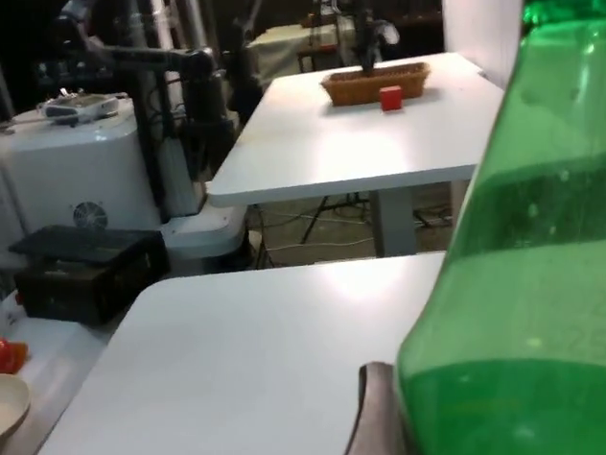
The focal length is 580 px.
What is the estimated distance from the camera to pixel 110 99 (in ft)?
5.406

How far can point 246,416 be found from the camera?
0.474 m

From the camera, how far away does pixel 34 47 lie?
2596 millimetres

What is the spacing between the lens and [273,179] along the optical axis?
104.4 cm

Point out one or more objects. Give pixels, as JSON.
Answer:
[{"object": "bottle", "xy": [513, 286]}]

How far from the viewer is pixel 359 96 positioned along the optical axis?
1509 millimetres

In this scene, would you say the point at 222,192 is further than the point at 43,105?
No

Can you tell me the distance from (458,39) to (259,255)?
1.059m

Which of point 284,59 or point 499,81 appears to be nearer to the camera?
point 499,81

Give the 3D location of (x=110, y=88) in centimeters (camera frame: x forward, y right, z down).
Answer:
(254.2, -82.4, -59.4)

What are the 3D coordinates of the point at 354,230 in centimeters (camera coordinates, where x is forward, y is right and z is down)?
(255.1, 22.4, 1.5)

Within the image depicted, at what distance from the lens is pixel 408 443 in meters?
0.082

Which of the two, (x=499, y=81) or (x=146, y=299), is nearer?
(x=146, y=299)

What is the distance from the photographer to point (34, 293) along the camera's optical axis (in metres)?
1.281

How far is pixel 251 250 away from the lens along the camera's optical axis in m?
1.662

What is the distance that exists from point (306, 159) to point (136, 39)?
56.7cm

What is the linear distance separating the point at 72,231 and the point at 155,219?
8.27 inches

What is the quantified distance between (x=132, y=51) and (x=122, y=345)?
840mm
